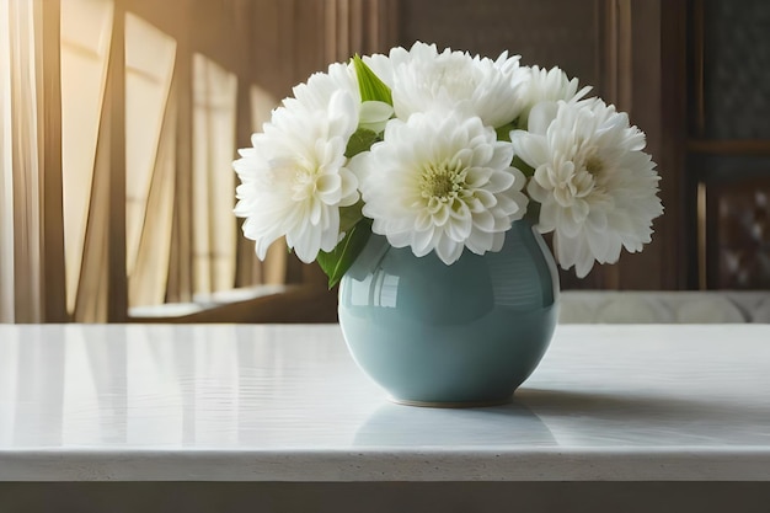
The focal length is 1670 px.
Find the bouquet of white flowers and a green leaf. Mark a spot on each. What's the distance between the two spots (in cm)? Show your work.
Bouquet of white flowers: pixel (444, 161), depth ≈ 106.4 cm
Green leaf: pixel (345, 252), depth ≈ 112.8 cm
Difference across the image ≈ 8.7 cm
Depth difference = 112.8 − 106.4 = 6.4 cm
Total distance = √(difference across the image² + depth difference²) = √(8.7² + 6.4²) = 10.8 cm
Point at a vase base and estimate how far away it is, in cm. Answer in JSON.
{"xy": [452, 404], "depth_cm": 113.5}
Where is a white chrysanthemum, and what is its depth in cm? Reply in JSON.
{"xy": [300, 167], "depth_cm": 109.3}
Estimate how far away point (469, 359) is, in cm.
111.3
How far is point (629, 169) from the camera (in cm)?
111.1
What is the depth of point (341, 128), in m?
1.088
